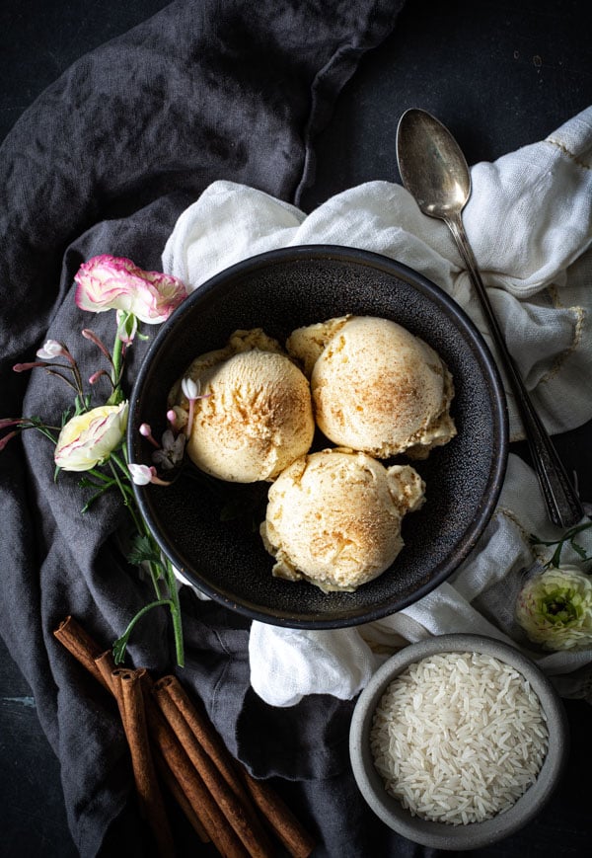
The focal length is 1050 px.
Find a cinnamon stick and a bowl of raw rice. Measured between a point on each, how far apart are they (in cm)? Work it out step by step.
Cinnamon stick: at (191, 780), depth ≈ 50.3 cm
Bowl of raw rice: at (458, 741), depth ≈ 46.6 cm
Offset across the image ≈ 12.5 cm
Depth offset = 50.3 - 46.6 = 3.7 cm
Distance = sqrt(offset across the image^2 + depth offset^2) = sqrt(12.5^2 + 3.7^2) = 13.0 cm
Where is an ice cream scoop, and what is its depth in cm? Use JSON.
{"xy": [375, 385], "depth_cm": 41.1}
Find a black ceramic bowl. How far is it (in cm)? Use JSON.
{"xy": [219, 506], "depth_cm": 44.7}
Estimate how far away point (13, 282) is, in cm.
50.7
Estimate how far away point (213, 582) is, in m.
0.422
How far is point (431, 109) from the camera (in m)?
0.514
